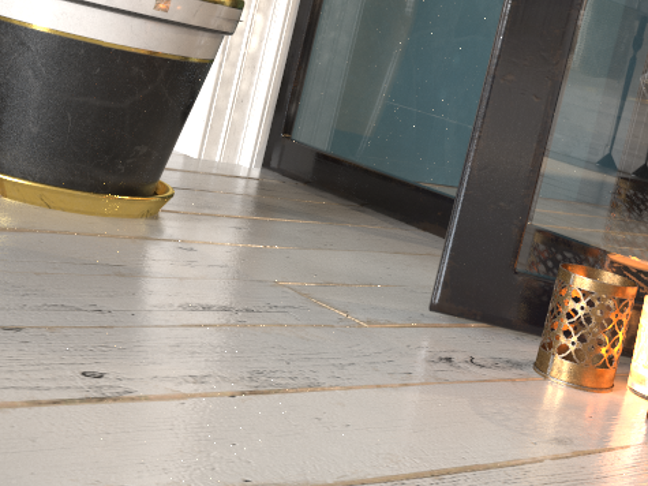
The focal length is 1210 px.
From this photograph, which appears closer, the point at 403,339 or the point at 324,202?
the point at 403,339

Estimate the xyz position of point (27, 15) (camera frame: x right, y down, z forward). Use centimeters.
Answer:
(-34, -26, 141)

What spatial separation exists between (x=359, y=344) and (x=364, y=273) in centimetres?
37

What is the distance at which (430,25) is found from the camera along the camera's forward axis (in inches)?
78.6

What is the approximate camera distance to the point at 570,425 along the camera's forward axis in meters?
1.06

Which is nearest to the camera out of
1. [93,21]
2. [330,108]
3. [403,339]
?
[403,339]

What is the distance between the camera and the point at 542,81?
1.28m

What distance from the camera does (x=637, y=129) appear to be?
1.30 meters

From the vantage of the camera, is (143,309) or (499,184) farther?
(499,184)

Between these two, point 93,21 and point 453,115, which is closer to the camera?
point 93,21

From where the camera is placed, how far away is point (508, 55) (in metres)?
1.28

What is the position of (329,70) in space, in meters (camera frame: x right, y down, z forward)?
(0.01, -0.31, 2.18)

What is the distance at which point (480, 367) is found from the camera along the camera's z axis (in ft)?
3.89

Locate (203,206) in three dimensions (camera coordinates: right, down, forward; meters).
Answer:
(-0.17, -0.05, 1.73)

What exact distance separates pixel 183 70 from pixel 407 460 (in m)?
0.75

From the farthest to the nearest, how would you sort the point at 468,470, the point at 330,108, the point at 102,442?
the point at 330,108, the point at 468,470, the point at 102,442

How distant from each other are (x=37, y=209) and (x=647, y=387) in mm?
728

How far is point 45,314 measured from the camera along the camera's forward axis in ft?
3.42

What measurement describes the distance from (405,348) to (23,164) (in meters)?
0.56

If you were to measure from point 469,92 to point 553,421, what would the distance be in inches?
37.4

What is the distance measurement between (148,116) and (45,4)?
18 cm

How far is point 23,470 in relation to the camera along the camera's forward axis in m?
0.73

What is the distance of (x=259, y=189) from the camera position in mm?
2018
